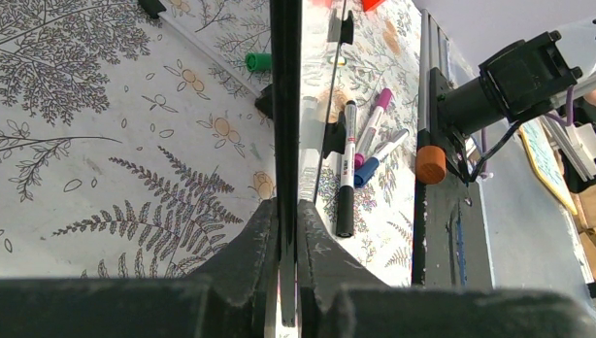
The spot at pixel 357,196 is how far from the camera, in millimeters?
That's 330 mm.

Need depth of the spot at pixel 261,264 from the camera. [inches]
Looks like 3 in.

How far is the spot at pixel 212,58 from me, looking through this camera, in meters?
Maybe 0.27 m.

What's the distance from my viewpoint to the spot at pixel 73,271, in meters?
It's about 0.16 m away.

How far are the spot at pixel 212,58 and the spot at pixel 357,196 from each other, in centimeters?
My estimate is 15 cm.

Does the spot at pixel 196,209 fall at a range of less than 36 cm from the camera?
yes

